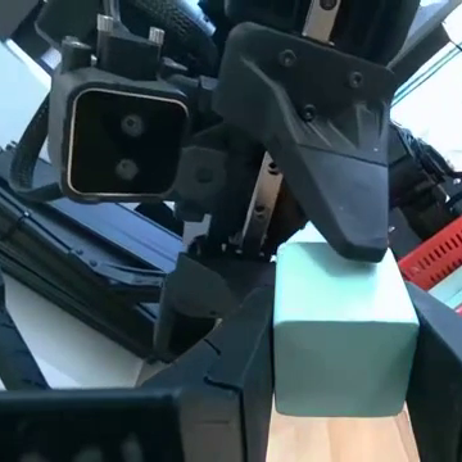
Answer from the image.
The width of the block at <345, 321> is 1 in.
The distance from the camera to the block at <345, 321> is 3 in.
